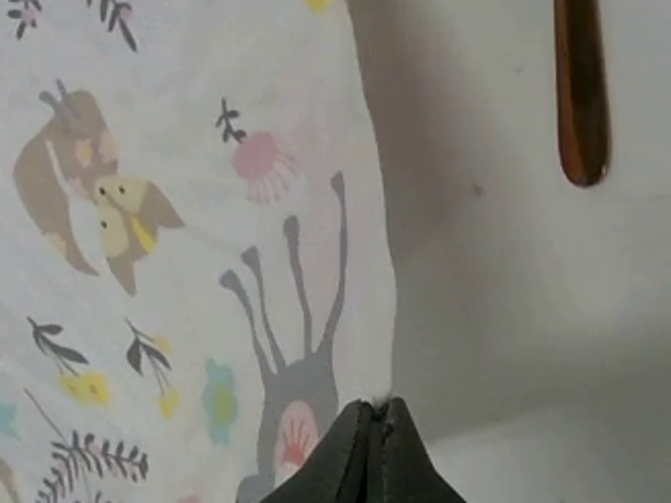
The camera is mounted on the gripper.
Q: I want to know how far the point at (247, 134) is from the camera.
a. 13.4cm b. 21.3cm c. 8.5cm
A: b.
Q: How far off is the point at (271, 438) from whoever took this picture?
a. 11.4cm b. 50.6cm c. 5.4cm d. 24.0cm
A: d.
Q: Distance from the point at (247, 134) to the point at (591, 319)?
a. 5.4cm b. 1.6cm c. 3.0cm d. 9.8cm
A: d.
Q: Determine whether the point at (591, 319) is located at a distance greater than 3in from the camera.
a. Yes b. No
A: a.
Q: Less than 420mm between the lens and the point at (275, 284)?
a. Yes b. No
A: a.
